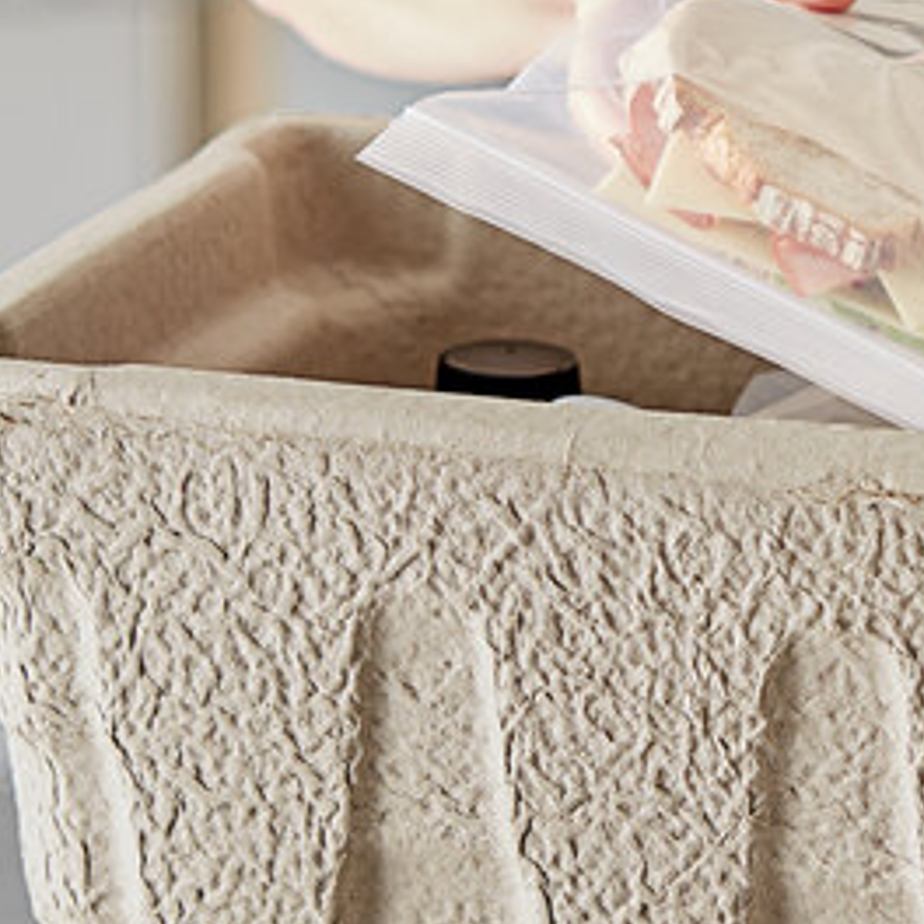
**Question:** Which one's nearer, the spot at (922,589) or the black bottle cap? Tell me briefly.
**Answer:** The spot at (922,589) is closer to the camera.

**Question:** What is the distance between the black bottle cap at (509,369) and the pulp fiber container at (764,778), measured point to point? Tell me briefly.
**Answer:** My estimate is 7.3 in.

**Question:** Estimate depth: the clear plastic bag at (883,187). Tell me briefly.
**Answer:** Roughly 43.3 in from the viewpoint.

